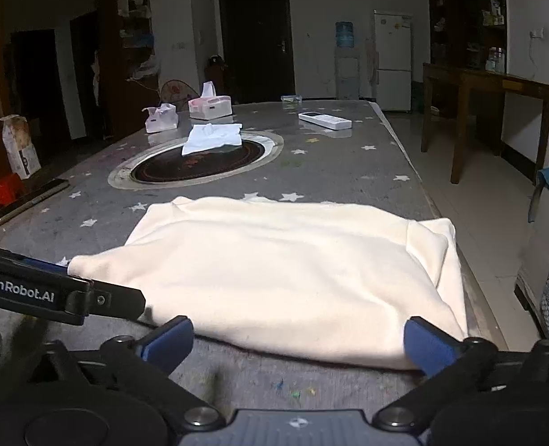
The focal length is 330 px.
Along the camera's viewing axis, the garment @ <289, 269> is 21 centimeters out.
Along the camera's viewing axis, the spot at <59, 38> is 354 centimeters out.
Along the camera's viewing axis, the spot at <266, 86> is 468 centimeters out.
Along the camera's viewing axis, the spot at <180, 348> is 11 centimeters out.
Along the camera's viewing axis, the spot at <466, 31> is 316 centimeters out.
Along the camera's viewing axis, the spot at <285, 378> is 17 centimeters out.
